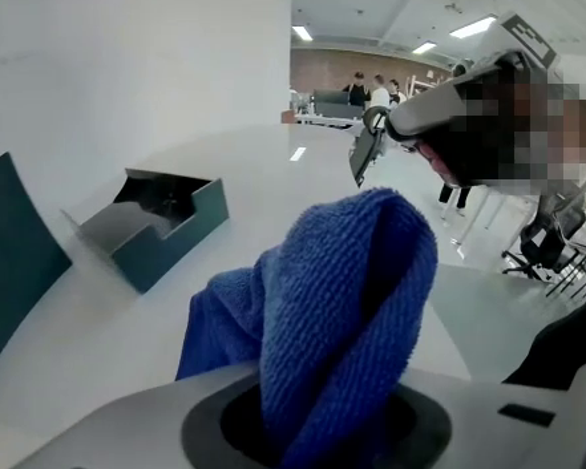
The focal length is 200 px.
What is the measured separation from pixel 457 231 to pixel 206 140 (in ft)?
8.65

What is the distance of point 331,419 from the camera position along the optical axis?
4.7cm

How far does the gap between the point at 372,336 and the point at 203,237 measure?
0.19 meters

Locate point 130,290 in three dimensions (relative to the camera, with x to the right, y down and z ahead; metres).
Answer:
(-0.147, 0.047, 0.151)

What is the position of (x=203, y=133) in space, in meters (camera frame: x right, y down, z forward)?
(-0.327, -0.376, 0.683)

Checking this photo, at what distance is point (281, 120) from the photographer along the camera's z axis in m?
1.52

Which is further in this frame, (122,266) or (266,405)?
(122,266)

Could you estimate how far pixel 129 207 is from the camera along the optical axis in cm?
26.2

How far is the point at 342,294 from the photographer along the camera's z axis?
0.186 ft

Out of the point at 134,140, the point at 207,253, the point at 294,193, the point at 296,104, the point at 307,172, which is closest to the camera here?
the point at 207,253

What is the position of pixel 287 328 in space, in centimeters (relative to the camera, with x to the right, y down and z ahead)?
(-0.2, 2.9, 5.7)

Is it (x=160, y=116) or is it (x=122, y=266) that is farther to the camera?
(x=160, y=116)

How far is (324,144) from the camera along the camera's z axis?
0.52 metres

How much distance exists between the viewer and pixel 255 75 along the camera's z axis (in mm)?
968

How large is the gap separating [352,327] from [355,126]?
143.09 inches

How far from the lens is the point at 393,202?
64 mm

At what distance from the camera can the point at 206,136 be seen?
65.5 centimetres

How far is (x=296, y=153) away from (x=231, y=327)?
42.2 centimetres

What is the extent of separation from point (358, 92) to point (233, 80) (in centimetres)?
332.7

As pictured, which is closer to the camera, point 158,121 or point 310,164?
point 310,164

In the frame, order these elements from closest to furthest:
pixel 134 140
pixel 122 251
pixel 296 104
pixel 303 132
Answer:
pixel 122 251, pixel 134 140, pixel 303 132, pixel 296 104

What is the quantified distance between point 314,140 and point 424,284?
57.2cm

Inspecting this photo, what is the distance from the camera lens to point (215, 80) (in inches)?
26.22
